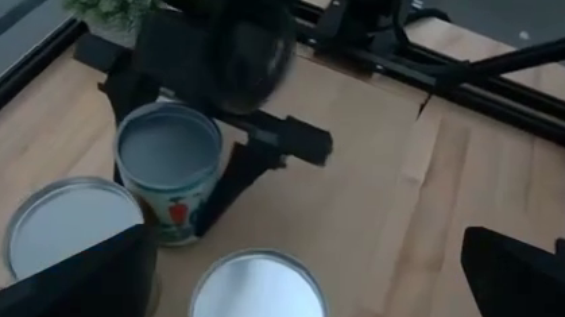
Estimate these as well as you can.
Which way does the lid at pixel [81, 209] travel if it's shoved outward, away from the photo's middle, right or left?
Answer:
Left.
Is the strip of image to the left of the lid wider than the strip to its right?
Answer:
No.
